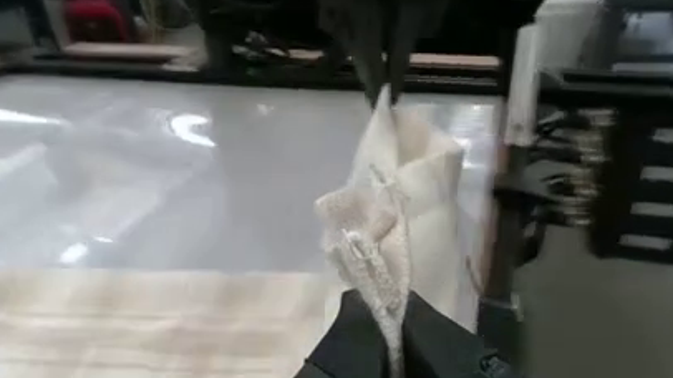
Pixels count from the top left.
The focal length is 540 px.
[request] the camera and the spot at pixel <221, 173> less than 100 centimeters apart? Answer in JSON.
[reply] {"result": true}
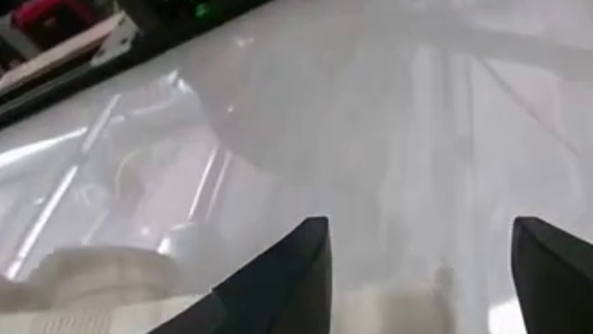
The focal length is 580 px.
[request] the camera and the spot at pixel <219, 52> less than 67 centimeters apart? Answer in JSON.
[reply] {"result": true}
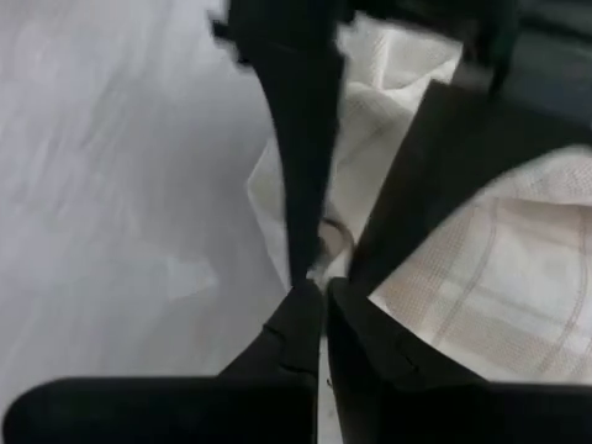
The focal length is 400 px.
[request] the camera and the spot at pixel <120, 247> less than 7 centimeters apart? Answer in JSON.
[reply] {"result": false}
